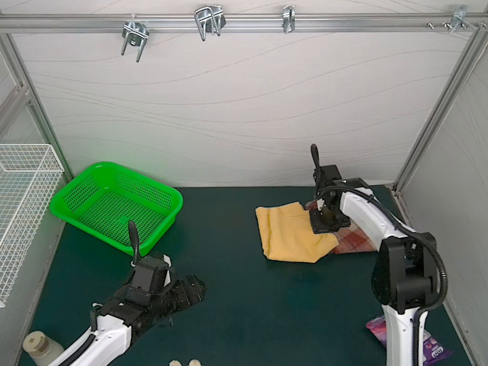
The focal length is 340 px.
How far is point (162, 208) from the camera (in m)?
1.161
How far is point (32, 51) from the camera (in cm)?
88.4
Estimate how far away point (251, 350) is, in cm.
88.0
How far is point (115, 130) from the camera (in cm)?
107.1
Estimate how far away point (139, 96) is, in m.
0.987
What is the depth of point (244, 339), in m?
0.893
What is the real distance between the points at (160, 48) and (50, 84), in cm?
34.3
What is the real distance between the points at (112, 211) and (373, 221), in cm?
83.9
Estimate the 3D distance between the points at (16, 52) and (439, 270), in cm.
106.5
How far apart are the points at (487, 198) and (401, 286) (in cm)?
47.5
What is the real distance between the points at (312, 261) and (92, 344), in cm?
69.5
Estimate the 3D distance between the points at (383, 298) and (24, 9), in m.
1.026
